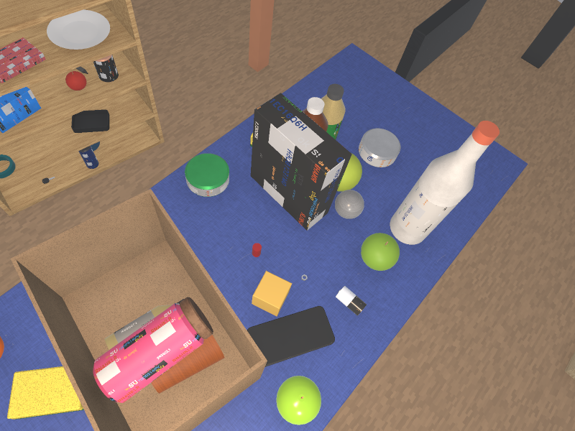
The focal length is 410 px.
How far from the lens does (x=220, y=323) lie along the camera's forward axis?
2.284ft

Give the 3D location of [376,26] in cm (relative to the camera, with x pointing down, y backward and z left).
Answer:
(-118.6, -260.3, -55.8)

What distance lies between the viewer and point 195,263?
0.585 m

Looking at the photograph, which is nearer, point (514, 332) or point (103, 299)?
point (103, 299)

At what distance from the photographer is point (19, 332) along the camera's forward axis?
0.658 metres

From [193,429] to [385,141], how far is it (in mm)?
649

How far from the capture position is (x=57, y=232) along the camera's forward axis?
173.0cm

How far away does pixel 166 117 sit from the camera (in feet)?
6.824

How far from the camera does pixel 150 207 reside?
2.113 ft

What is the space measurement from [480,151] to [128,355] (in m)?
0.551

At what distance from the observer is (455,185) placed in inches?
25.11

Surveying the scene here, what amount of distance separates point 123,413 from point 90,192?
1.425 metres

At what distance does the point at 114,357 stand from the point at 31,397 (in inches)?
7.09

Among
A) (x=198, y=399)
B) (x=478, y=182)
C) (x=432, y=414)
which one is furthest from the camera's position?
(x=432, y=414)

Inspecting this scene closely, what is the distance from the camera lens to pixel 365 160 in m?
0.889

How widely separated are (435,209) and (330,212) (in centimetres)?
20.9

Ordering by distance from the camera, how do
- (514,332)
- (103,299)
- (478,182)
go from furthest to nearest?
(514,332) > (478,182) > (103,299)

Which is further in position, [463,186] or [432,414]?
[432,414]

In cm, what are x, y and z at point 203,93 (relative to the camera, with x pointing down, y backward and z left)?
(-64.7, -218.4, 44.2)

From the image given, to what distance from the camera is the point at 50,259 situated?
0.588m

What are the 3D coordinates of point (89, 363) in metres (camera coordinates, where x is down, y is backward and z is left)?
(0.215, -0.599, 0.287)

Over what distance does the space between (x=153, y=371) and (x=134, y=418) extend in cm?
14.1

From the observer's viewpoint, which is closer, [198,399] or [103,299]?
[198,399]
